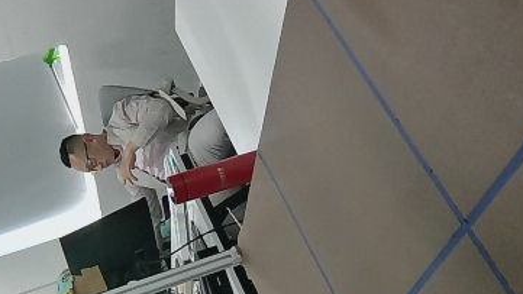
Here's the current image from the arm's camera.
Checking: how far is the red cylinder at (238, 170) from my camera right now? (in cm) 144.6 centimetres.
